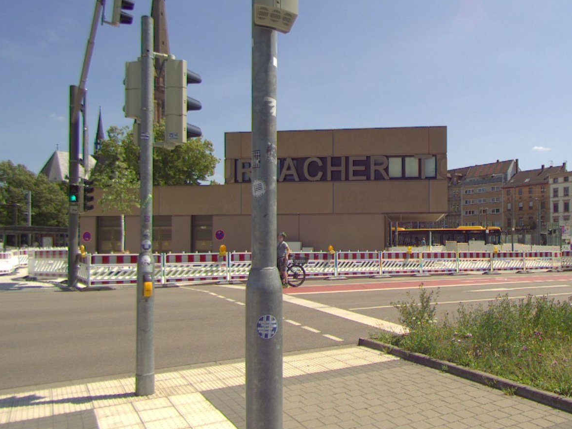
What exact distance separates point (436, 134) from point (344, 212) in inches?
262

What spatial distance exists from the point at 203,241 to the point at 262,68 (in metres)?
28.2

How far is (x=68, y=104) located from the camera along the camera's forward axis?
1668cm

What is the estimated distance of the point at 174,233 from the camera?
29751 millimetres

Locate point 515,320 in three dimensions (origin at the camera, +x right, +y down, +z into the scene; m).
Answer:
(3.30, 1.47, 6.51)

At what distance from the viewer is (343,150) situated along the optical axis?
90.1 feet

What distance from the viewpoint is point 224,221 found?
29022 millimetres

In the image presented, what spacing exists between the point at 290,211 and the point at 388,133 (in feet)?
23.1

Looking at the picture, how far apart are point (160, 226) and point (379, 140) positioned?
45.8 ft

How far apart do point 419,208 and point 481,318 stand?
836 inches

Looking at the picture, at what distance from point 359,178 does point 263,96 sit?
83.4 feet

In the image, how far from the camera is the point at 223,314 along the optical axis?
30.3 ft

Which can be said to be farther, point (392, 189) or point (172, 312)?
point (392, 189)

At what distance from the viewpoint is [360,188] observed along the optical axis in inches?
1066

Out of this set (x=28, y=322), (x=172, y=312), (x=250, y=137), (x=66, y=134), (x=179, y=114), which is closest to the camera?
(x=250, y=137)

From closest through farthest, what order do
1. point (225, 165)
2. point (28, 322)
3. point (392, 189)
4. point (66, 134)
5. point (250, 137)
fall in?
point (250, 137) < point (28, 322) < point (66, 134) < point (392, 189) < point (225, 165)

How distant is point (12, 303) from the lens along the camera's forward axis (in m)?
10.8

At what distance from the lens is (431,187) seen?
26099 millimetres

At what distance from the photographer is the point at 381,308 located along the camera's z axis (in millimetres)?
9787

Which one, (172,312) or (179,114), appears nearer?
(179,114)

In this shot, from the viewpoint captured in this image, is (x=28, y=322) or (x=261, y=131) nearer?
(x=261, y=131)

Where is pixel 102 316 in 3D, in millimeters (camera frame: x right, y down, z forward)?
(-3196, 1745, 9079)

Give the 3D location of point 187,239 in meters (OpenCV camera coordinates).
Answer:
(-5.68, 1.47, 29.58)
